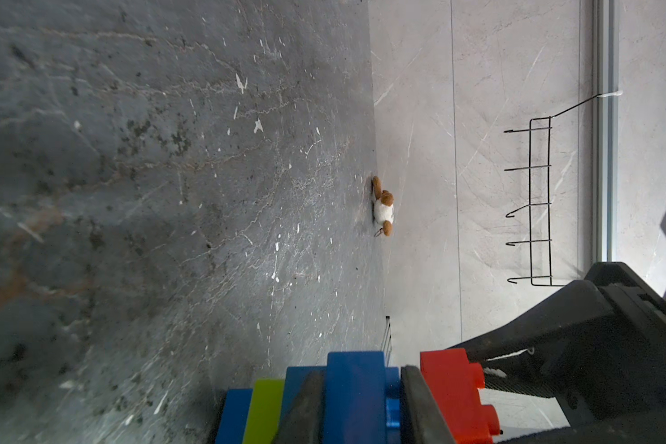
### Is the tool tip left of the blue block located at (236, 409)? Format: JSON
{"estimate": false}

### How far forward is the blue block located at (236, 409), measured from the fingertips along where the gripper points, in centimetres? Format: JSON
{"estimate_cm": 2.4}

